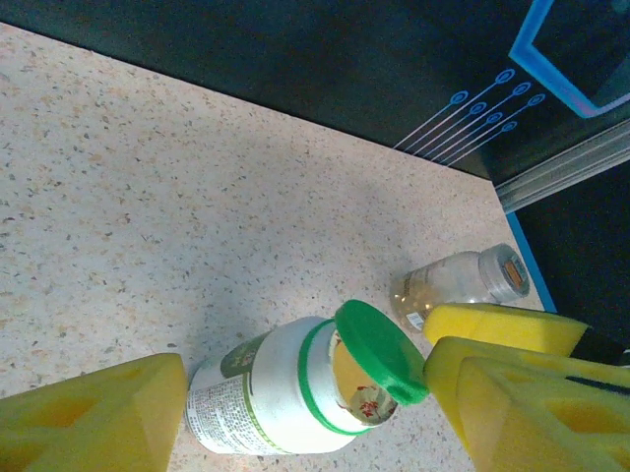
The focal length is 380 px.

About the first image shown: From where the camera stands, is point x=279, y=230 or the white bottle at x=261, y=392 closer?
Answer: the white bottle at x=261, y=392
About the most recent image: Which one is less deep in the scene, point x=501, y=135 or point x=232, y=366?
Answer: point x=232, y=366
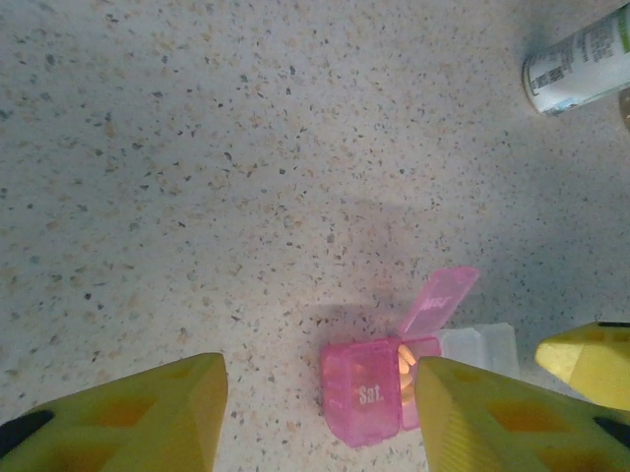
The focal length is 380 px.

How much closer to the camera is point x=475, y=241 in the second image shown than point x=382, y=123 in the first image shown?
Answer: 0.141 meters
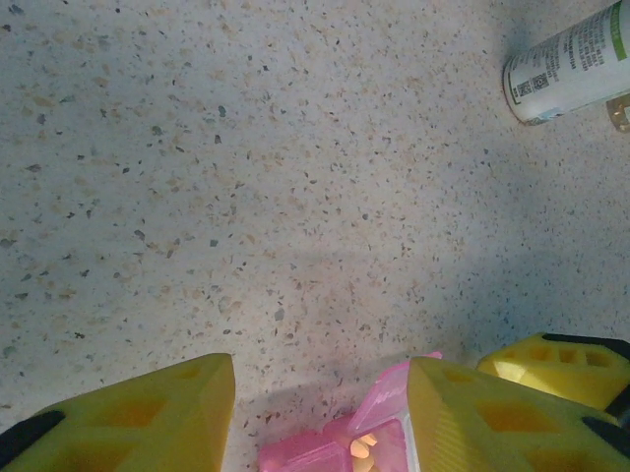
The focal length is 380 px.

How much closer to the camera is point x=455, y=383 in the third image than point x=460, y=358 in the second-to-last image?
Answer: 0.112 meters
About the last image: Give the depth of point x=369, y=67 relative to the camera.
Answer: ~0.195 meters
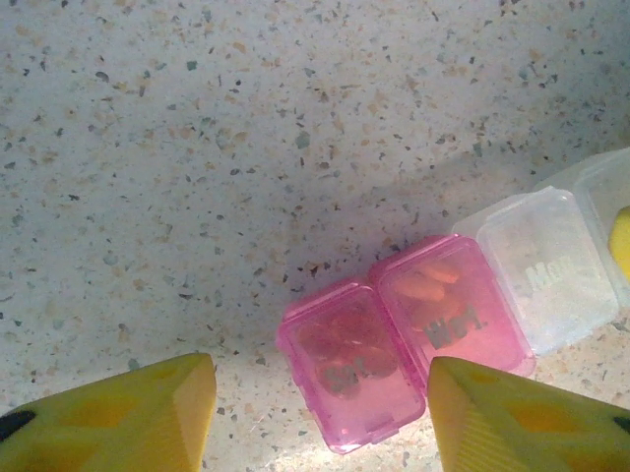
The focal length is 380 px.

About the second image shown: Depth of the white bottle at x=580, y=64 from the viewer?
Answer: ~0.257 meters
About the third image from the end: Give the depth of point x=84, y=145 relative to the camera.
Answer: ~0.137 meters
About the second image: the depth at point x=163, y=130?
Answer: ~0.152 meters
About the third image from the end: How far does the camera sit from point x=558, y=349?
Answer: ~0.212 meters
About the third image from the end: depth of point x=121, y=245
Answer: ~0.139 meters
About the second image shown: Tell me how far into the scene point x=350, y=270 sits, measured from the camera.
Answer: ~0.188 meters
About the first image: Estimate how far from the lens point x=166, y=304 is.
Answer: ~0.202 meters
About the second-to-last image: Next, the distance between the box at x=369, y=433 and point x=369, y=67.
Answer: ~0.169 meters
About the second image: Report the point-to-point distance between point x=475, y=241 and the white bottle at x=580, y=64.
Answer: ~0.146 meters
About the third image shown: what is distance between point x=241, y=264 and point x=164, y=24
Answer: ~0.095 meters
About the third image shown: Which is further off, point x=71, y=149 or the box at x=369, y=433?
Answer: the box at x=369, y=433
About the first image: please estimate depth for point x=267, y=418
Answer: ~0.134 meters
